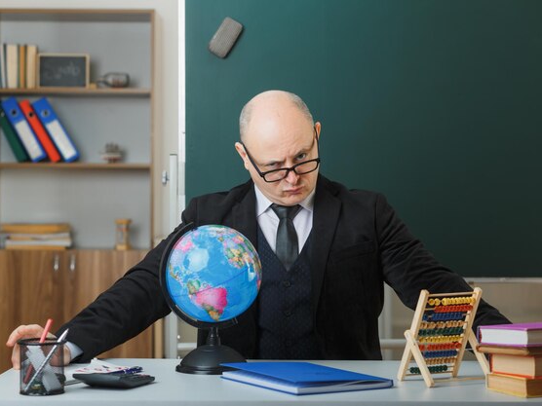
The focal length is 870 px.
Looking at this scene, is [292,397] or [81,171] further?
[81,171]

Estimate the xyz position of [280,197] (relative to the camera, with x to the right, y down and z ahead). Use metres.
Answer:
(0.03, -0.02, 2.47)

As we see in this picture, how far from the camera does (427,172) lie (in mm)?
3527

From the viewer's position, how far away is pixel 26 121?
17.9 ft

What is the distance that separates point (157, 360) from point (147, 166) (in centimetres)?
343

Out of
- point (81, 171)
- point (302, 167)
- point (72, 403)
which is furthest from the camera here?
point (81, 171)

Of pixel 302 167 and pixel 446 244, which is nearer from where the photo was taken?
pixel 302 167

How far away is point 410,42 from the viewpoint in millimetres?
3529

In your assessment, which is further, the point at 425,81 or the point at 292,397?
the point at 425,81

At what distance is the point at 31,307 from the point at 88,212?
767 mm

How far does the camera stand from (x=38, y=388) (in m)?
1.65

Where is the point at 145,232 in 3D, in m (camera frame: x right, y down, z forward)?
(-0.82, 0.19, 5.69)

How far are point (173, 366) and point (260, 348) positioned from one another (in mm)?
535

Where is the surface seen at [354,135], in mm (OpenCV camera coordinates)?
(338, -272, 3511)

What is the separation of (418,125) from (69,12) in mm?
2830

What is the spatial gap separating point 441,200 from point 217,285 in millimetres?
1882

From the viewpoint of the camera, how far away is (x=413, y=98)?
11.6 ft

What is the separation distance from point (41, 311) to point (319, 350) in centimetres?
316

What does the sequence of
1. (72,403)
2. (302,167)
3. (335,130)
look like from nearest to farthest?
(72,403) < (302,167) < (335,130)

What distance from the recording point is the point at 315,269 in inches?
98.7

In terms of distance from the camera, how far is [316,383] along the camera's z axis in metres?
1.65

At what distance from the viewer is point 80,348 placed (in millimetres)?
2036

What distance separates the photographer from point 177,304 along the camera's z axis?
1883 mm
